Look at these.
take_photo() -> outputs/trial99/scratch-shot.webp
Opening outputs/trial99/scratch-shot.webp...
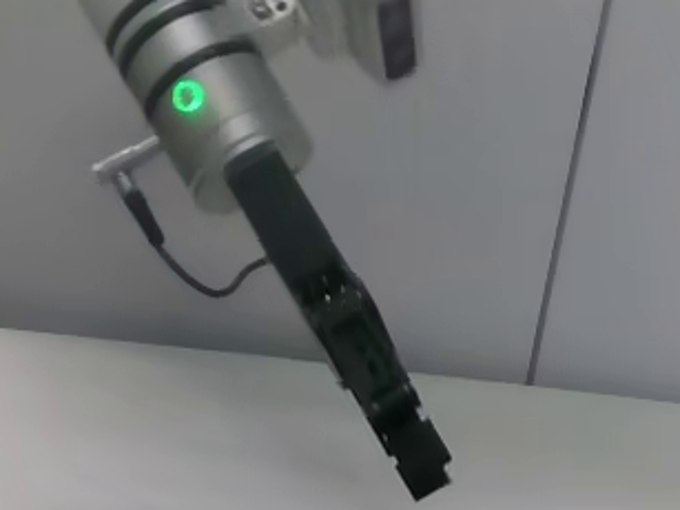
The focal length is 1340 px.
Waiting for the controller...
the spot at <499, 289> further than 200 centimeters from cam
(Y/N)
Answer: N
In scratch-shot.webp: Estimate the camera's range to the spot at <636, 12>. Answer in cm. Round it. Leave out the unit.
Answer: 83
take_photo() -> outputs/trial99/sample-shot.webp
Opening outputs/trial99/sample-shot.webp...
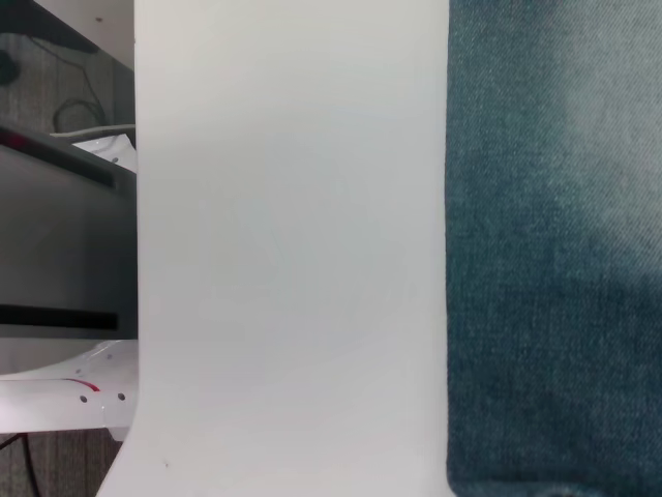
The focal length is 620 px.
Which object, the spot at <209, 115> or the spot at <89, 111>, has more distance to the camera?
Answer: spot at <89, 111>
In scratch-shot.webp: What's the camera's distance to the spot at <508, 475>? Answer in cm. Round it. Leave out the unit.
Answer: 74
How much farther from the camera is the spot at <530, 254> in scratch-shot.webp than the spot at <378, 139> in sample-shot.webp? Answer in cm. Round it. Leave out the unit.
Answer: 65
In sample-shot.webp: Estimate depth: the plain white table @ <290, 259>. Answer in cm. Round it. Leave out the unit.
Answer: 23
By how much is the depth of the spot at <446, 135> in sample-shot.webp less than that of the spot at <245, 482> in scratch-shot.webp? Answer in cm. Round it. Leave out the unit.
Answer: 46
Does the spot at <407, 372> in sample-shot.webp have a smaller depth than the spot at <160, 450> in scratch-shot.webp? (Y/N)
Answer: Y
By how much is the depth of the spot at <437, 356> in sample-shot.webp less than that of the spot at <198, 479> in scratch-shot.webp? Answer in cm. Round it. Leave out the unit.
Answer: 46
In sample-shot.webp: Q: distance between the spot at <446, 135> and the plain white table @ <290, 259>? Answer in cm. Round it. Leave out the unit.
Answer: 7
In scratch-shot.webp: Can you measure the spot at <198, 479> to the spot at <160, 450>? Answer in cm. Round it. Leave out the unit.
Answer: 4
